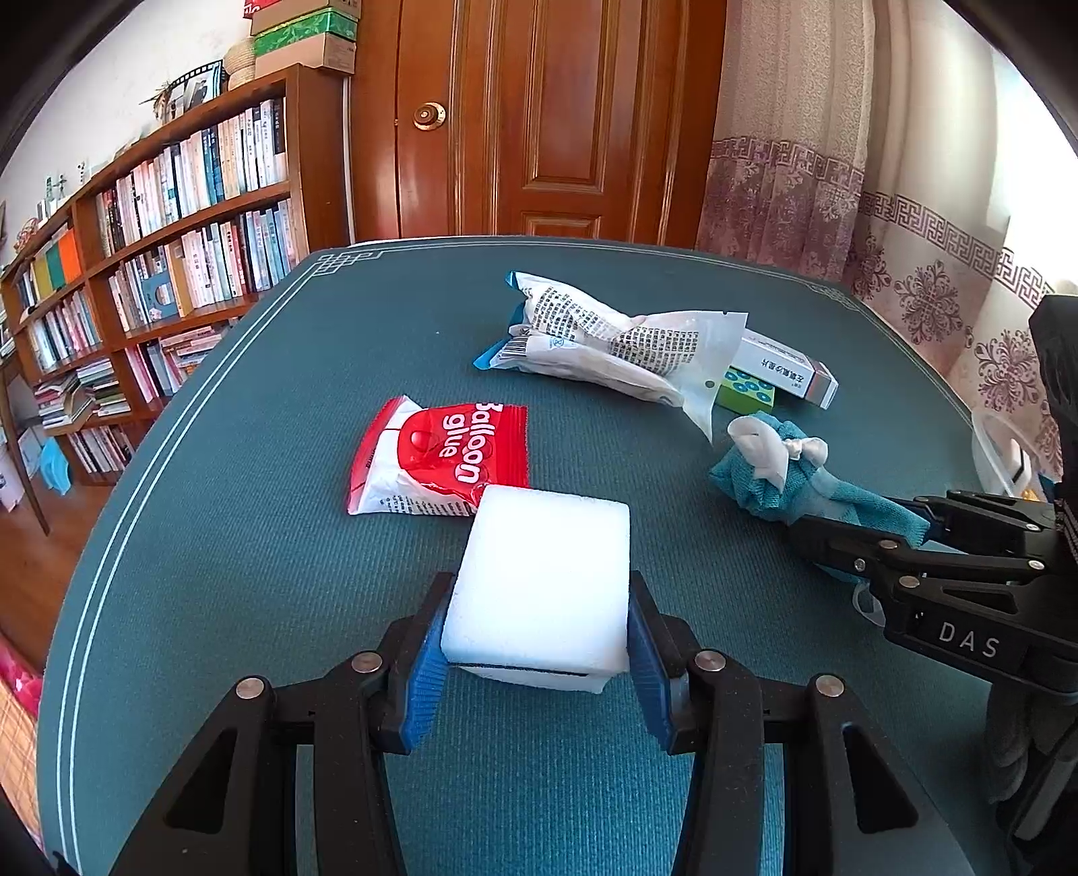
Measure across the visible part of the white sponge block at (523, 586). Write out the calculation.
Actual size ≈ 4.5 cm
Endpoints: (457, 578), (627, 600)
Size in pixels = √((627 - 457)² + (600 - 578)²) = 171 px
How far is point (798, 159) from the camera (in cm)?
40.0
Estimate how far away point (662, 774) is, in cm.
10.2
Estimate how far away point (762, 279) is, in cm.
42.7
